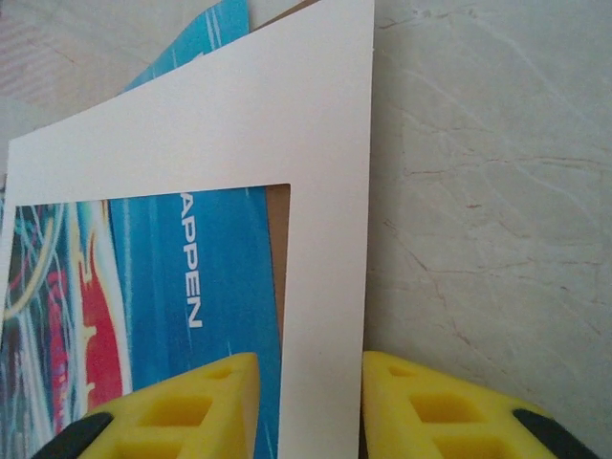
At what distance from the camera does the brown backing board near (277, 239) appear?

116mm

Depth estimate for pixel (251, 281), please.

120mm

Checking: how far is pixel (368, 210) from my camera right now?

99mm

